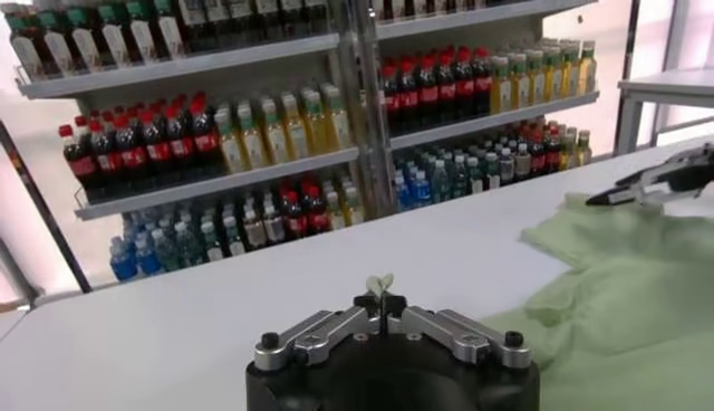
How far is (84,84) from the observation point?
100.9 cm

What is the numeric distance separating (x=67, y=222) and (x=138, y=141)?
2.683 feet

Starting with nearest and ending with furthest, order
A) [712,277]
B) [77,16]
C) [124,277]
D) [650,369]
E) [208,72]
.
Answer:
[650,369] → [712,277] → [77,16] → [124,277] → [208,72]

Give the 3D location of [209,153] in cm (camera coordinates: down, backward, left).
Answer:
(-18.2, -115.7, 46.6)

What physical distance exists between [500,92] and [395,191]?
526mm

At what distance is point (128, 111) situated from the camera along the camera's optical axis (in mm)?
1190

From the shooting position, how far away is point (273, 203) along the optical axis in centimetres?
131.5

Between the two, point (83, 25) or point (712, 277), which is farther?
point (83, 25)

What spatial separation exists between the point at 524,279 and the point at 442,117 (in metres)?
1.02

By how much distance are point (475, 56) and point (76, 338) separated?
134.6 centimetres

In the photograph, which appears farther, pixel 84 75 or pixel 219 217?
pixel 219 217

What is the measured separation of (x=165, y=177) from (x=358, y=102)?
0.65 meters

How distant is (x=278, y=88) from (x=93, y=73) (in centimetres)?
60.3

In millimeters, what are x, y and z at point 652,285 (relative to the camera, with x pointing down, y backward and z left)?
(72, -356, -288)

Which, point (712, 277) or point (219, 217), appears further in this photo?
point (219, 217)

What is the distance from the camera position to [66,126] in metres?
1.07

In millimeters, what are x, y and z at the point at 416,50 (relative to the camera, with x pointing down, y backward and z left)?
(-653, -1497, -243)

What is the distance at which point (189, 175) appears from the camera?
1167mm

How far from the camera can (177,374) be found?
352mm

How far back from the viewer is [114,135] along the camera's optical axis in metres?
1.08

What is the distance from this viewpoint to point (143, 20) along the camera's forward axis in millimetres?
1014

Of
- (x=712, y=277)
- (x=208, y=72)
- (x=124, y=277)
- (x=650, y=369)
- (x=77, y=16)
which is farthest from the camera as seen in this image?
(x=208, y=72)

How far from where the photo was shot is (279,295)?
1.445 feet
